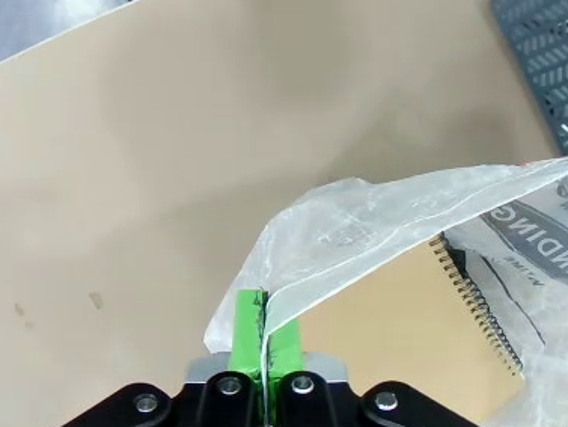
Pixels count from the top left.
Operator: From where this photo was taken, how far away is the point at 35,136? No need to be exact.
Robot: around 35 cm
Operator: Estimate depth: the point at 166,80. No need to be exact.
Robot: around 37 cm
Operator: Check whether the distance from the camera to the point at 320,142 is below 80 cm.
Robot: yes
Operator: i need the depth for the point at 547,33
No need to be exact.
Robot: around 39 cm
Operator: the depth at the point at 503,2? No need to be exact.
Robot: around 41 cm
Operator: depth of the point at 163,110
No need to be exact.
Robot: around 37 cm
